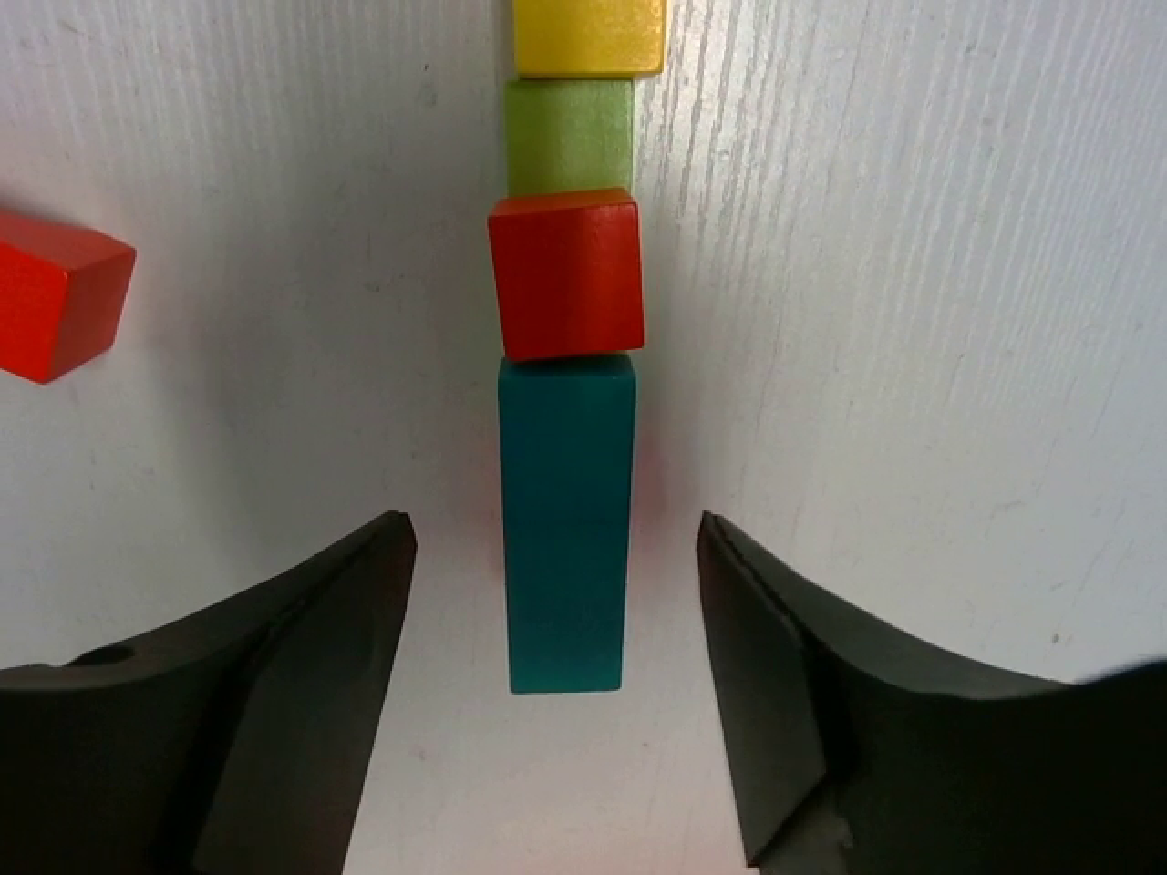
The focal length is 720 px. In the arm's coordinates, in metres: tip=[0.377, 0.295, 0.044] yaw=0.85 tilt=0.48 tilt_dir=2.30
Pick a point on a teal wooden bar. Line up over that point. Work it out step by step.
Teal wooden bar: at (568, 611)
Where the gripper would land: (553, 527)
Offset right in the image ≈ 0.003 m
Offset up in the image ≈ -0.016 m
Image right, in the arm's axes = (cos(yaw), sin(yaw)) = (cos(0.85), sin(0.85)) = (0.660, 0.751)
Image up, in the arm's axes = (-sin(yaw), cos(yaw)) = (-0.751, 0.660)
Move = offset right × image right + offset up × image up = 0.003 × (0.660, 0.751) + (-0.016) × (-0.751, 0.660) = (0.014, -0.008) m
Goal = tip + move = (0.377, 0.295) + (0.014, -0.008) = (0.391, 0.287) m
Length of the move = √(0.014² + (-0.008)²) = 0.016 m
Lined up before moving (within 0.02 m)? 0.016 < 0.02, so yes
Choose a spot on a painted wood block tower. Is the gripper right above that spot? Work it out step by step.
Painted wood block tower: at (568, 274)
Where the gripper would land: (553, 527)
Offset right in the image ≈ 0.003 m
Offset up in the image ≈ 0.054 m
Image right, in the arm's axes = (cos(yaw), sin(yaw)) = (cos(0.85), sin(0.85)) = (0.660, 0.751)
Image up, in the arm's axes = (-sin(yaw), cos(yaw)) = (-0.751, 0.660)
Move = offset right × image right + offset up × image up = 0.003 × (0.660, 0.751) + 0.054 × (-0.751, 0.660) = (-0.039, 0.038) m
Goal = tip + move = (0.377, 0.295) + (-0.039, 0.038) = (0.338, 0.333) m
Length of the move = √((-0.039)² + 0.038²) = 0.054 m
Lined up (within 0.02 m)? 0.054 ≥ 0.02, so no
